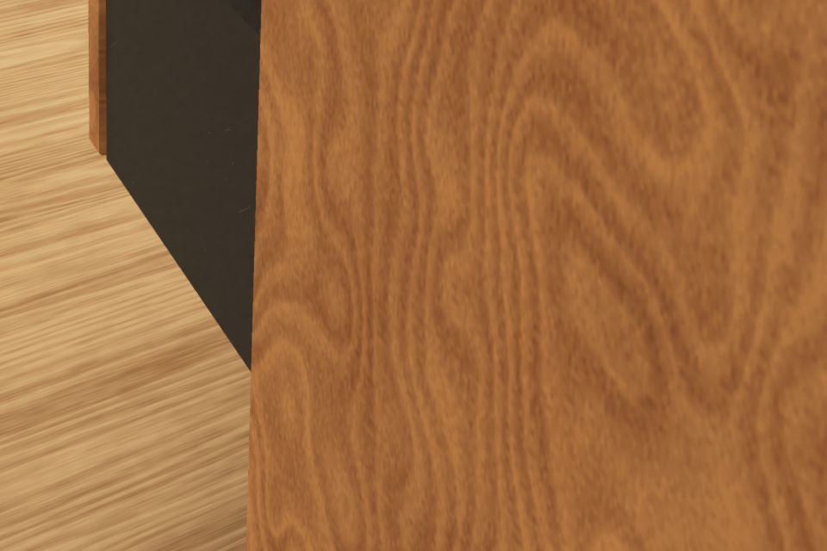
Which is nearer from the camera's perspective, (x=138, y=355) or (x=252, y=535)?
(x=252, y=535)

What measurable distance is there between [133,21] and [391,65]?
21.3cm

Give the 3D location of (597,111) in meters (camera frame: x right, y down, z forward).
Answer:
(0.023, -0.020, 0.254)

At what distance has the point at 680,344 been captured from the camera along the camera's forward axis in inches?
9.43

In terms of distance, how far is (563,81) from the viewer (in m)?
0.26

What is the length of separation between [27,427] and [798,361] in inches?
18.10

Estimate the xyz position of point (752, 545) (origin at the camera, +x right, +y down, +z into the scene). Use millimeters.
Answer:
(38, 30, 228)

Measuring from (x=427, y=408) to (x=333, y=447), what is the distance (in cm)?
5.0

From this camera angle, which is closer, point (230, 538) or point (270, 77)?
point (270, 77)

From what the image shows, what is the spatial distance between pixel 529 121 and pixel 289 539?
148mm

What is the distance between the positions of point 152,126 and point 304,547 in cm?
15.8

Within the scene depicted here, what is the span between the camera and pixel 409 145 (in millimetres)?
316

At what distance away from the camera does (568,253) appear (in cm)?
26.6

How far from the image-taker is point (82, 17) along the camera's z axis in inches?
41.29

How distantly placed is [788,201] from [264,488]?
0.21m

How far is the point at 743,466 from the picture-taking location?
0.750 feet

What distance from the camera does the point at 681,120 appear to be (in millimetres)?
234

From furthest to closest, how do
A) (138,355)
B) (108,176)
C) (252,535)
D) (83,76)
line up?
(83,76)
(108,176)
(138,355)
(252,535)

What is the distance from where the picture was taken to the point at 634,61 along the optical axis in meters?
0.24

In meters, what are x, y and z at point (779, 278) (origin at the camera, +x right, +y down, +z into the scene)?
(0.039, 0.000, 0.218)

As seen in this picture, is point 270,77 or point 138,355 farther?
point 138,355

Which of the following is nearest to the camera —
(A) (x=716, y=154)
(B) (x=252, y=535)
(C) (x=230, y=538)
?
(A) (x=716, y=154)

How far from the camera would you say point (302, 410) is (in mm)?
381
